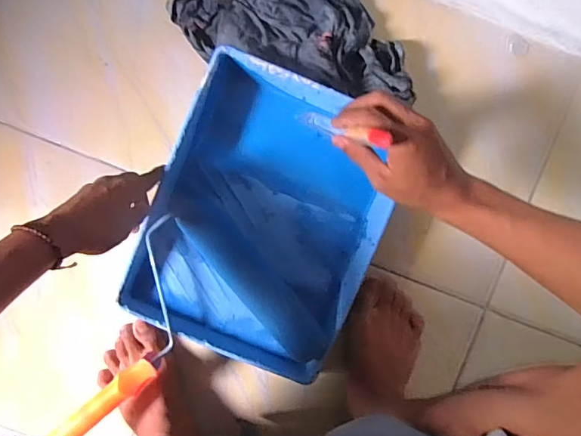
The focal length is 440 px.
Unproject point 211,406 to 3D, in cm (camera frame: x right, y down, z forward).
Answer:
(-10.8, 25.4, 58.3)

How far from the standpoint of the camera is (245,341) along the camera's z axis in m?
0.555

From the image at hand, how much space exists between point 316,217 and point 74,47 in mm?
392

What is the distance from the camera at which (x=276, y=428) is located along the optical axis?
59.0cm

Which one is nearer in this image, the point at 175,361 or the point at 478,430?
the point at 478,430

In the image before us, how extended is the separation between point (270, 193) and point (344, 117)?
0.184 m

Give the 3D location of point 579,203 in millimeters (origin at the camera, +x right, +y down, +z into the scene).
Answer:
(381, -19, 606)

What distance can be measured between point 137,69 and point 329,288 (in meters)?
0.379

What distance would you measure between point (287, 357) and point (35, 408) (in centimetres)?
36.5

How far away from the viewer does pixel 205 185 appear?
55.2 cm

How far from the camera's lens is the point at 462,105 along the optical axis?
2.005ft

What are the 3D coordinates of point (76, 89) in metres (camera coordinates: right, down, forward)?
(-0.285, -0.171, 0.563)

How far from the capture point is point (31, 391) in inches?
23.05

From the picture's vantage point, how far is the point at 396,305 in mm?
591

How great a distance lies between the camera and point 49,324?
0.604 metres

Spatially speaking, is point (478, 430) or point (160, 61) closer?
point (478, 430)

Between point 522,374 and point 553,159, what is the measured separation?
14.70 inches

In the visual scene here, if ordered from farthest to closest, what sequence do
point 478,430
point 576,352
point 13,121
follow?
1. point 576,352
2. point 13,121
3. point 478,430

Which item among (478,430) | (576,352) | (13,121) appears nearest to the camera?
(478,430)

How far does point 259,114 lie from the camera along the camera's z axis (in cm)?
57.5

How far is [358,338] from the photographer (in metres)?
0.585

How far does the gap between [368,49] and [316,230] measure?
0.240 m
